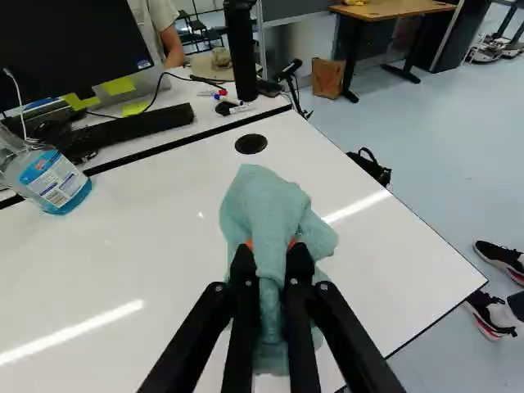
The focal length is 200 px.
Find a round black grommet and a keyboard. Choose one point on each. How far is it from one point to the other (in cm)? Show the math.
Round black grommet: at (251, 143), depth ≈ 53.4 cm
Keyboard: at (77, 143), depth ≈ 52.9 cm
Gap across the image ≈ 48.4 cm
Depth gap = 53.4 − 52.9 = 0.5 cm
Distance = √(gap across the image² + depth gap²) = √(48.4² + 0.5²) = 48.4 cm
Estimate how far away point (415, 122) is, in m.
1.816
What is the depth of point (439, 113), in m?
1.874
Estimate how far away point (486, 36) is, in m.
2.388
